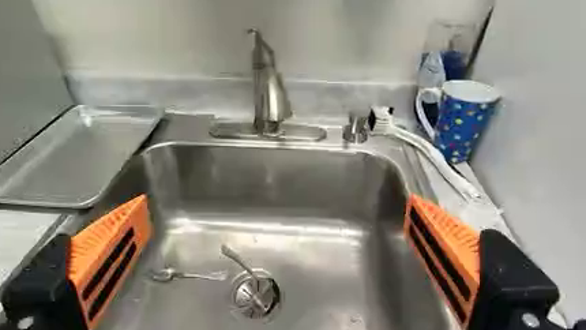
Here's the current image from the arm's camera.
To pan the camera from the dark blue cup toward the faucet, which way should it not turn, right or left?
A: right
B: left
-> A
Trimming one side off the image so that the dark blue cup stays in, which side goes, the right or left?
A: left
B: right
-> A
